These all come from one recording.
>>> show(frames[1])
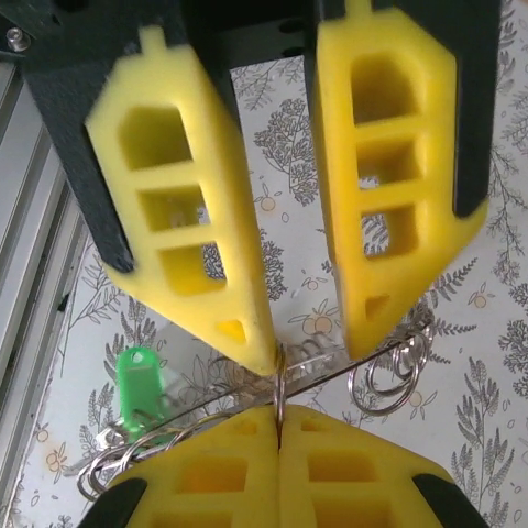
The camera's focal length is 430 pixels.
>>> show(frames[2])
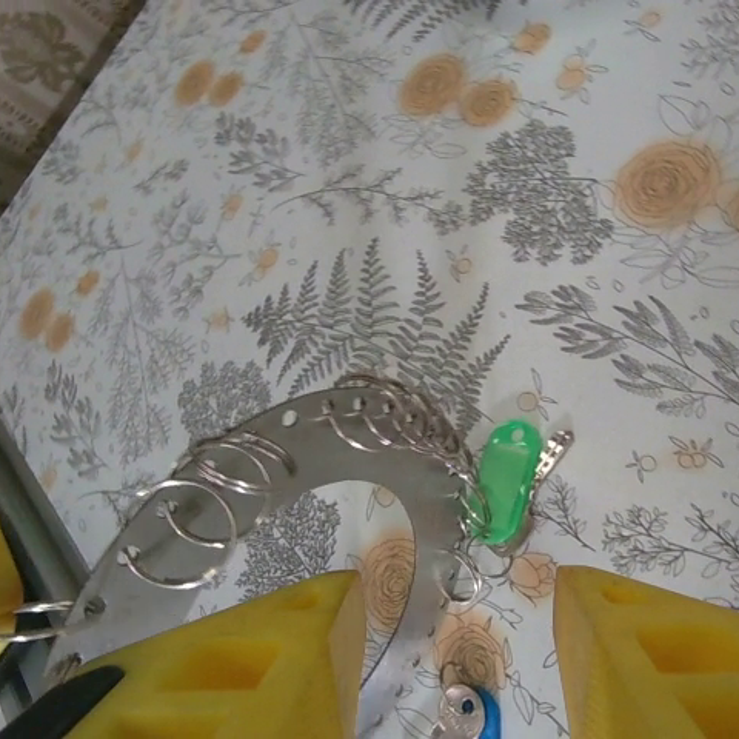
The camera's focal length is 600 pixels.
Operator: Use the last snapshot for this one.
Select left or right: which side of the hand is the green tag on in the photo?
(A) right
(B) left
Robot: A
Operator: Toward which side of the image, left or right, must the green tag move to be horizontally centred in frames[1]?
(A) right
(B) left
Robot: A
